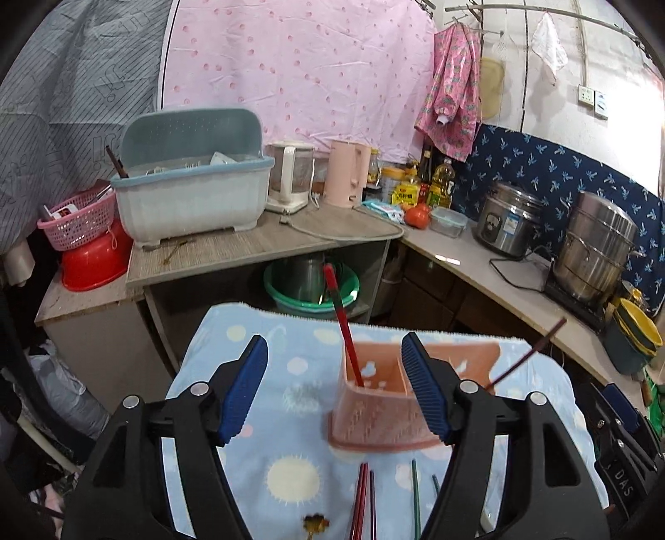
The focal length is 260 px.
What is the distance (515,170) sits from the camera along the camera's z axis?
887 millimetres

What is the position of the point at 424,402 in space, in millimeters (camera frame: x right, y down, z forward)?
(34, 49, 80)

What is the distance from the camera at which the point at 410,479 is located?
223 millimetres

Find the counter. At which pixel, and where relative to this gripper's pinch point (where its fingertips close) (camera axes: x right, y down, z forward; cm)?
(266, 245), offset (-15.4, -9.2, 44.8)

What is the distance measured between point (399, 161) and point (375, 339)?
38.97 inches

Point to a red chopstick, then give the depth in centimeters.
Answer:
(349, 343), 23.1 centimeters

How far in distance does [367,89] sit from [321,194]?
0.501m

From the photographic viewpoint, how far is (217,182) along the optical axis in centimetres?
49.8

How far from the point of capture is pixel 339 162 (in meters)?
0.836

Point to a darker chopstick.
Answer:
(527, 355)

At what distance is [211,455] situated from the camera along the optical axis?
0.046 m

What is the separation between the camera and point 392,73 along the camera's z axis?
2.893 feet

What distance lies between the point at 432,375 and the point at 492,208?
94.1 cm

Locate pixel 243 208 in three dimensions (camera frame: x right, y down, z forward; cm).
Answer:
(-21.5, -14.9, 58.0)

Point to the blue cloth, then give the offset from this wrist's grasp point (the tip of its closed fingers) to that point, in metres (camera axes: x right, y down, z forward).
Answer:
(294, 433), offset (-0.048, 0.172, 0.144)

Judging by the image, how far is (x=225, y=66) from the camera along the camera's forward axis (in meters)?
0.537

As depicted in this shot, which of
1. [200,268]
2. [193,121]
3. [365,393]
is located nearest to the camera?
[365,393]

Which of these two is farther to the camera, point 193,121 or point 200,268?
point 193,121

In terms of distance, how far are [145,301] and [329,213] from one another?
61.1cm

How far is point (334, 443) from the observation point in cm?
26.5

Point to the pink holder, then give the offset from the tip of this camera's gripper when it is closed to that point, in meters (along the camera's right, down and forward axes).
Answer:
(386, 409), offset (0.049, 0.092, 0.075)

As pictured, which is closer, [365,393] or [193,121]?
[365,393]
